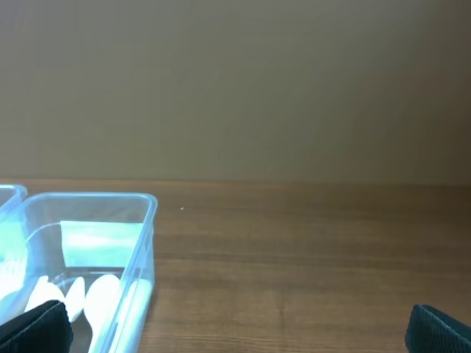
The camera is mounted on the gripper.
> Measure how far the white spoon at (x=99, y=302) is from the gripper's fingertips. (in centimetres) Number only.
28.6
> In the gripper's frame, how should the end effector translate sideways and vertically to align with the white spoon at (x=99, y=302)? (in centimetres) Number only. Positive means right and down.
-13.6, 16.6
